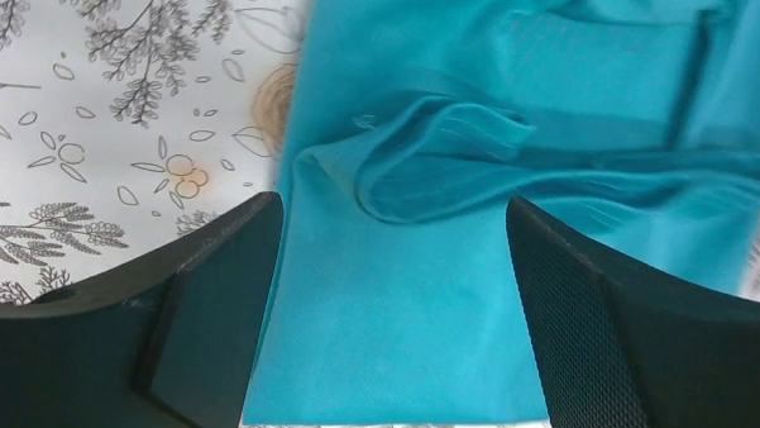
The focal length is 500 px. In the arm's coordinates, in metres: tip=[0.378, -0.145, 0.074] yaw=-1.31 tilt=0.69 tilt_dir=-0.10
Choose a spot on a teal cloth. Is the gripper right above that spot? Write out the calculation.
Teal cloth: pixel (563, 22)
Spot straight below the gripper: (366, 176)
Gap right in the picture ≈ 0.090 m
Gap up in the picture ≈ 0.055 m
Picture right, in the arm's axes = (cos(yaw), sin(yaw)) = (cos(-1.31), sin(-1.31)) = (0.258, -0.966)
Picture up, in the arm's axes = (-sin(yaw), cos(yaw)) = (0.966, 0.258)
Move = gap right × picture right + gap up × picture up = 0.090 × (0.258, -0.966) + 0.055 × (0.966, 0.258) = (0.076, -0.073) m
Target = tip + move = (0.378, -0.145) + (0.076, -0.073) = (0.454, -0.218) m
Distance to move = √(0.076² + (-0.073)²) = 0.105 m
Lined up (within 0.02 m)? 0.105 ≥ 0.02, so no
